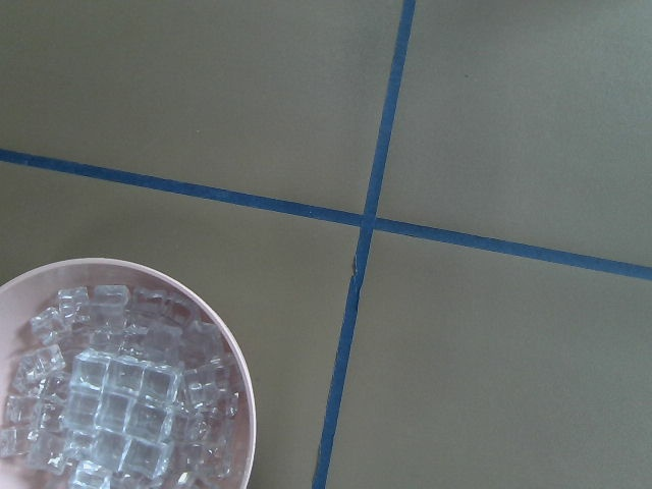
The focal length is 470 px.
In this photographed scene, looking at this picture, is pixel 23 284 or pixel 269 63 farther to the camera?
pixel 269 63

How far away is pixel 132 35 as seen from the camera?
0.402 meters

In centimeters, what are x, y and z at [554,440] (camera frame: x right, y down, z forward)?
(17.7, 15.4, 36.6)

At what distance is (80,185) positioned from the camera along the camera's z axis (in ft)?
1.284

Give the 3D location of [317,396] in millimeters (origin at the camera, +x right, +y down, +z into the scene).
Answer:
(-8, 122, 372)

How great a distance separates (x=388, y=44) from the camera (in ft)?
1.297

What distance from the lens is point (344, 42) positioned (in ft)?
1.301

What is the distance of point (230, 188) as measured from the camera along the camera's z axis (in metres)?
0.388

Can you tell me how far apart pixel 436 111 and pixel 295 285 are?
0.184 meters

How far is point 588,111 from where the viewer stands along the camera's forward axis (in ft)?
1.268

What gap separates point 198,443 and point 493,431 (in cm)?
22.3

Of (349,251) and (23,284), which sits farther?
(349,251)

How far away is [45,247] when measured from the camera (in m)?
0.387

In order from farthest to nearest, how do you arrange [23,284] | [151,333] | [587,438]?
[587,438], [151,333], [23,284]

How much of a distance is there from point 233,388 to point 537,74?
1.130 feet

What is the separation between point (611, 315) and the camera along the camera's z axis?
0.373 m

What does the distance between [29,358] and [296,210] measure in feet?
0.725

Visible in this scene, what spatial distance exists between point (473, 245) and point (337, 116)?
0.153 metres

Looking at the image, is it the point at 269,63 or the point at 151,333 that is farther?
the point at 269,63

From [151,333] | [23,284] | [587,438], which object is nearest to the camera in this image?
[23,284]

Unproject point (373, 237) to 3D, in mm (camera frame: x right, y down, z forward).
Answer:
(37, -4, 382)

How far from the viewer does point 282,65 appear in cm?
39.6

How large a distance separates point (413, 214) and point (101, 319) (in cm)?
24.7
